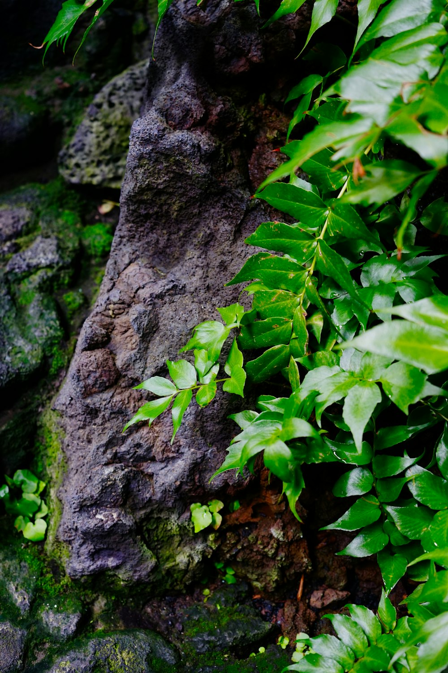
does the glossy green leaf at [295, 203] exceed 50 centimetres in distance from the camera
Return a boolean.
True
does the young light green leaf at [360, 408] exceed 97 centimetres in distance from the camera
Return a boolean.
False
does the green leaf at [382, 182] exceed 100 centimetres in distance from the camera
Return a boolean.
False
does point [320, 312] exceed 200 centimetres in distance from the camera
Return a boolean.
False
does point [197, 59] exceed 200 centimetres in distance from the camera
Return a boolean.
False
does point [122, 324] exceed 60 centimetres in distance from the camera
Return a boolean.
True
